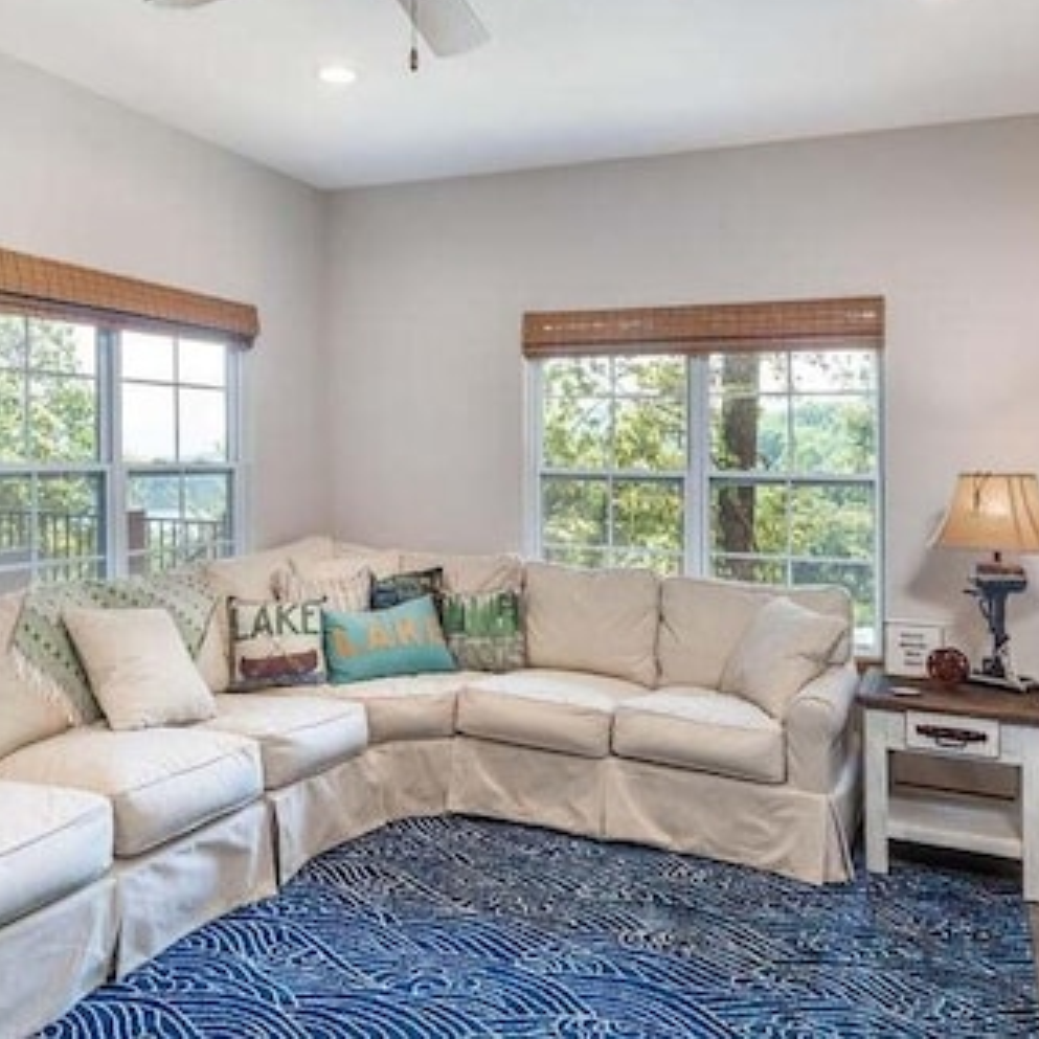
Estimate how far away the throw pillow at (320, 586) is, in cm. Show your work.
Opposite edges: (277, 578), (371, 585)
Physical size ≈ 38.3 cm
Apparent size = √((371 − 277)² + (585 − 578)²) = 94 px
Focal length ≈ 1110 px
Distance from the camera = focal length × physical size / apparent size = 1110 × 38.3 / 94 = 452.3 cm
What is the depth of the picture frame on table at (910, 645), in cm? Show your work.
Opposite edges: (882, 644), (947, 644)
Physical size ≈ 24.4 cm
Apparent size = 947 − 882 = 65 px
Distance from the camera = focal length × physical size / apparent size = 1110 × 24.4 / 65 = 416.7 cm
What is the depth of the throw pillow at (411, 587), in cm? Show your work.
Opposite edges: (369, 588), (444, 587)
Physical size ≈ 31.0 cm
Apparent size = √((444 − 369)² + (588 − 587)²) = 75 px
Distance from the camera = focal length × physical size / apparent size = 1110 × 31.0 / 75 = 458.8 cm
